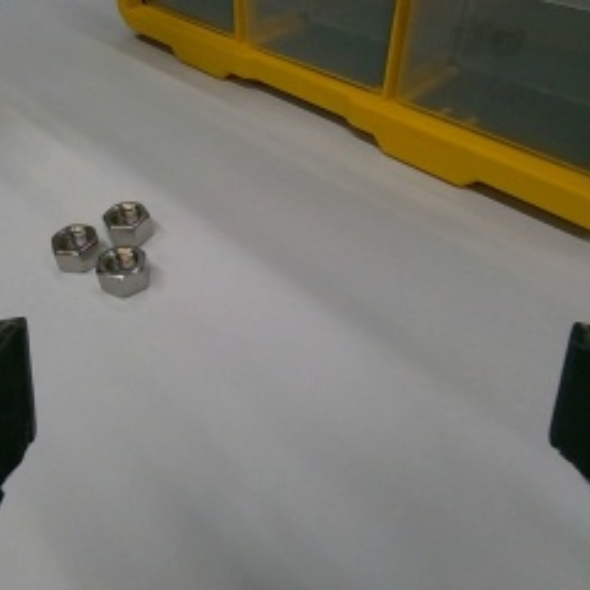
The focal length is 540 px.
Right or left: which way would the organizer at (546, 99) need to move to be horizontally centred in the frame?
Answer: left
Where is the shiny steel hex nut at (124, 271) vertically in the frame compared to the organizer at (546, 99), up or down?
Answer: down
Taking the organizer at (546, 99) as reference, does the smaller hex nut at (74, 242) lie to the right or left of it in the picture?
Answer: left
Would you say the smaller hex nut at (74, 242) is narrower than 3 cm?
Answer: yes
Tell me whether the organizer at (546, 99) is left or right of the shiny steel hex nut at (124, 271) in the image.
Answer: right
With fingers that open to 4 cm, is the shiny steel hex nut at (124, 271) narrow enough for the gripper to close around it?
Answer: yes
